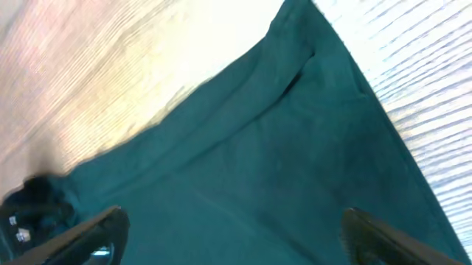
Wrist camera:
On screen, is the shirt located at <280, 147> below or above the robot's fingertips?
Above
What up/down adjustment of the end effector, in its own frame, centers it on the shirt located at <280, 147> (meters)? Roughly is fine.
Down 0.04 meters
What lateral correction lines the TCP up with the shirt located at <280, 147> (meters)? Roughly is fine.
Right 0.04 meters
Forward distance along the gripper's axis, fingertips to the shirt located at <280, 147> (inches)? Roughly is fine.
Roughly 5 inches
